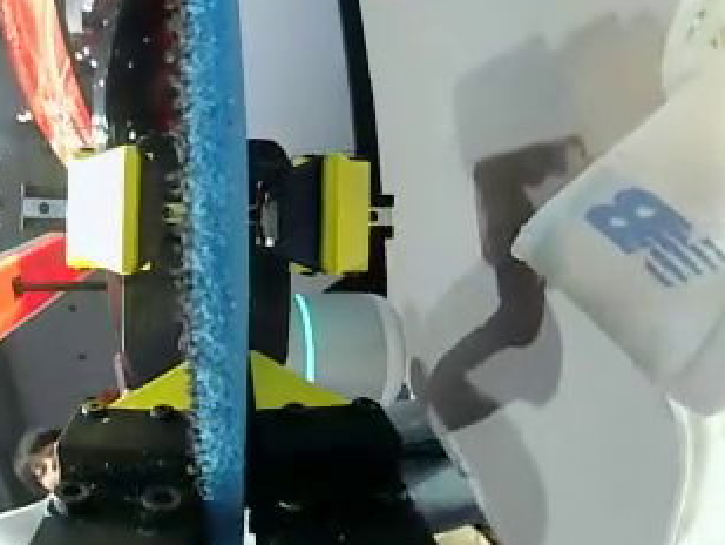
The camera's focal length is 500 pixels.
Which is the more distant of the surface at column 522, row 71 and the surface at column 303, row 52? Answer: the surface at column 303, row 52
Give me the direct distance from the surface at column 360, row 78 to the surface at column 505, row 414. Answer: 233.8cm
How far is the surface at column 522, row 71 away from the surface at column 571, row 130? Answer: 7.8cm
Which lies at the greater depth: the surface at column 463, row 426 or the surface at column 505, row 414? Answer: the surface at column 463, row 426
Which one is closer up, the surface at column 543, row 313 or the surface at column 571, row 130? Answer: the surface at column 571, row 130
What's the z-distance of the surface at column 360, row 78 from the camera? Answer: 250.6cm
